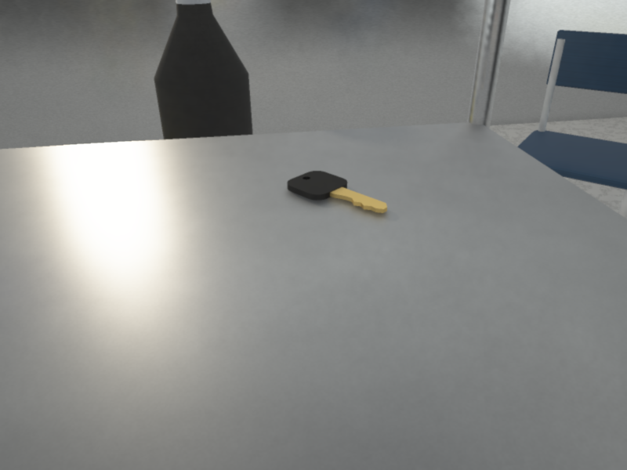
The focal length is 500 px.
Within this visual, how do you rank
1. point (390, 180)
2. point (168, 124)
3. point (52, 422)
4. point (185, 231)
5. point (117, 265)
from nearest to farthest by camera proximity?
point (52, 422)
point (117, 265)
point (185, 231)
point (390, 180)
point (168, 124)

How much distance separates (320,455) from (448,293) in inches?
3.07

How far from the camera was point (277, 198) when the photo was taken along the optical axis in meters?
0.241

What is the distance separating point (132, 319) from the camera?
162 millimetres

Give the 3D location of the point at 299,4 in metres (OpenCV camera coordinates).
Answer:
(-0.089, -1.413, 3.076)

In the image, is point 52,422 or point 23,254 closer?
point 52,422

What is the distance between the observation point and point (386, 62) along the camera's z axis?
3335 millimetres

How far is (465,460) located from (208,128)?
39.5cm

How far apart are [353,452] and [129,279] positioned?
10.6cm

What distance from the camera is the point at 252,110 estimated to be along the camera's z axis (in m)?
3.340

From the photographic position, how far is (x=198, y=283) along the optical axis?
0.590 feet

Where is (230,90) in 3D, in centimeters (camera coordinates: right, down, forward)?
(-7.5, -13.0, 45.2)

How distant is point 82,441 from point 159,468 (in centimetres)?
2.2

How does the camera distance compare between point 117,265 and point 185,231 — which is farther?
point 185,231

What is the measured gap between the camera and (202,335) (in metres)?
0.155

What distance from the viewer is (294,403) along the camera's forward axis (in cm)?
13.1

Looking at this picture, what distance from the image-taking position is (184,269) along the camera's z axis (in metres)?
0.188

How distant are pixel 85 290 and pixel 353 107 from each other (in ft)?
11.183

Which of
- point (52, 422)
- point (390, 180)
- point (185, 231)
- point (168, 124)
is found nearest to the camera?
point (52, 422)

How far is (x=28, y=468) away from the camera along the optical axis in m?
0.115

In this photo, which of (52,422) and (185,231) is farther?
(185,231)

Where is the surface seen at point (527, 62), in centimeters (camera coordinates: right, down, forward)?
(148.5, -120.2, 349.5)

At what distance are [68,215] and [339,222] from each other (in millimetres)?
123
